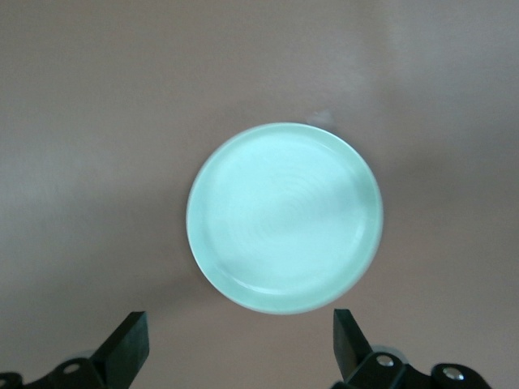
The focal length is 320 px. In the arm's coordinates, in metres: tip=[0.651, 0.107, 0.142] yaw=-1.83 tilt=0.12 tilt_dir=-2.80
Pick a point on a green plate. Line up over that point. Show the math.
Green plate: pixel (285, 202)
Where the gripper would land: (241, 232)
Gap right in the image ≈ 0.045 m
Gap up in the image ≈ 0.030 m
Image right, in the arm's axes = (cos(yaw), sin(yaw)) = (cos(-1.83), sin(-1.83)) = (-0.256, -0.967)
Image up, in the arm's axes = (-sin(yaw), cos(yaw)) = (0.967, -0.256)
Move = gap right × image right + gap up × image up = 0.045 × (-0.256, -0.967) + 0.030 × (0.967, -0.256) = (0.017, -0.051) m
Target = tip + move = (0.651, 0.107) + (0.017, -0.051) = (0.668, 0.056) m
Distance to move = √(0.017² + (-0.051)²) = 0.054 m
Lined up already (within 0.02 m)? 0.054 ≥ 0.02, so no
